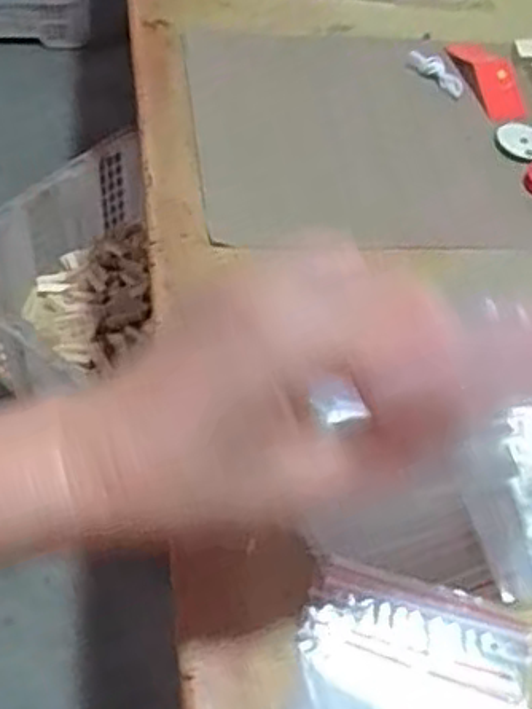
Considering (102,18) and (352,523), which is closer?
(352,523)

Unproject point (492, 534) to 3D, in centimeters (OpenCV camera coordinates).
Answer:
(9.5, 7.5, 38.2)

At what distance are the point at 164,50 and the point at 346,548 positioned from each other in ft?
1.21

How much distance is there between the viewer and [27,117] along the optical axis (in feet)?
6.05

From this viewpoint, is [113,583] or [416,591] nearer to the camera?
[416,591]

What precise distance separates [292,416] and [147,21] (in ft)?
1.45

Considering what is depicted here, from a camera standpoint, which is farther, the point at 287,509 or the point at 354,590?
the point at 354,590

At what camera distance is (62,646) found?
1.07m

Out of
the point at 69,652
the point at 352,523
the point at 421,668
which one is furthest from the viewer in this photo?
the point at 69,652

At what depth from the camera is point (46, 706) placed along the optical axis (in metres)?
1.04

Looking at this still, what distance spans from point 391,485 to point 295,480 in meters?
0.12

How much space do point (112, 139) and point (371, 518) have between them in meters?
0.91

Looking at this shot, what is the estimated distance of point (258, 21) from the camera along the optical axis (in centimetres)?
64.6

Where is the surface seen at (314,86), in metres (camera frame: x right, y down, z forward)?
(0.034, -0.187, 0.624)

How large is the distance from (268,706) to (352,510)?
89 mm

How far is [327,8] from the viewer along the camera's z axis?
0.66m

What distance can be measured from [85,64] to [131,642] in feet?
4.16

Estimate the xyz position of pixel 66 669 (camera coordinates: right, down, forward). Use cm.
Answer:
(-23.5, 37.0, 105.9)

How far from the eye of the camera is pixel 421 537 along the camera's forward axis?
38.1cm

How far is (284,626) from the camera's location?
0.35 meters

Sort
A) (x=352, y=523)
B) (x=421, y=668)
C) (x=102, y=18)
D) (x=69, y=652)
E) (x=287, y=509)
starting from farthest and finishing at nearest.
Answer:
1. (x=102, y=18)
2. (x=69, y=652)
3. (x=352, y=523)
4. (x=421, y=668)
5. (x=287, y=509)

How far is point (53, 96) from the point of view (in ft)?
6.06

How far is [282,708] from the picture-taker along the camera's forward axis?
327 mm
